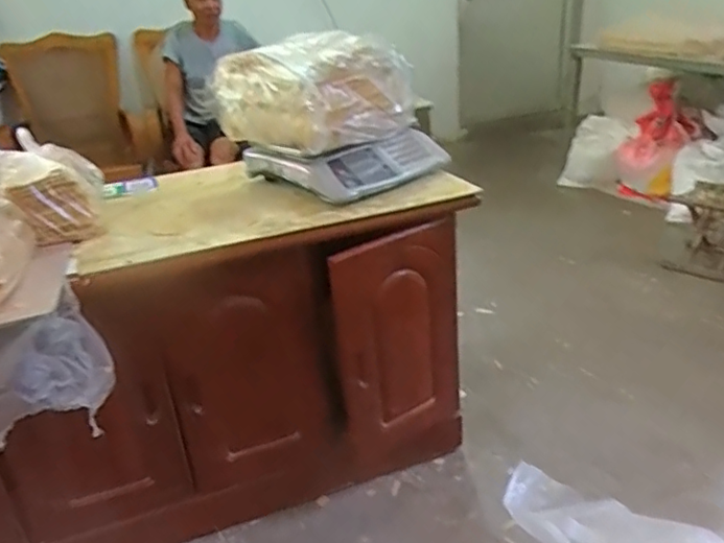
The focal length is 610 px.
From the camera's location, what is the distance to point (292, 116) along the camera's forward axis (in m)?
1.161

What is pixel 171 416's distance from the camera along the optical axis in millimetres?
1220

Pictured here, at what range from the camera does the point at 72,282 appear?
99.4 centimetres

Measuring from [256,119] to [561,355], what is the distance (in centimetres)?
128.5

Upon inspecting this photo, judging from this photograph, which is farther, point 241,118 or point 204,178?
point 204,178

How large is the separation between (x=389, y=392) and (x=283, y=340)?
282 millimetres

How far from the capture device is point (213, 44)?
268.8cm

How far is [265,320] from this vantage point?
1.203 metres

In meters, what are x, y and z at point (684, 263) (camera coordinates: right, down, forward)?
(1.187, -0.029, 2.260)

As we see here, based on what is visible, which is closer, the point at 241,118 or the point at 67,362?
the point at 67,362

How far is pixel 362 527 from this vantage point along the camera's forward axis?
4.389ft

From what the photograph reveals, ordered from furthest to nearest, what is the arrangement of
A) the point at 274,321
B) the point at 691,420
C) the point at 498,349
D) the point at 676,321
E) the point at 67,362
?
the point at 498,349 → the point at 676,321 → the point at 691,420 → the point at 274,321 → the point at 67,362

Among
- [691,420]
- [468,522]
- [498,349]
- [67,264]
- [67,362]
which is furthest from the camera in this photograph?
[498,349]

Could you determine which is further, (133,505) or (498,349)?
(498,349)

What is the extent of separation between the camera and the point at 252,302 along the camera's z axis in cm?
117.4

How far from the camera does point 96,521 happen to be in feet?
4.109

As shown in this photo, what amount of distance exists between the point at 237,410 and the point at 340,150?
1.867 feet

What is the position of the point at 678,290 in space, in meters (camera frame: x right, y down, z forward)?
(1.163, 0.071, 2.257)

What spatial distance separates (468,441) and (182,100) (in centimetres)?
197.5

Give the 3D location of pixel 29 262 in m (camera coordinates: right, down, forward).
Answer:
(-0.545, -0.015, 1.008)

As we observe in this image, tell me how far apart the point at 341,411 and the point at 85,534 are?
1.885ft

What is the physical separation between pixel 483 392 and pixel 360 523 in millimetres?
561

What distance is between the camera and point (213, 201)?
137.3cm
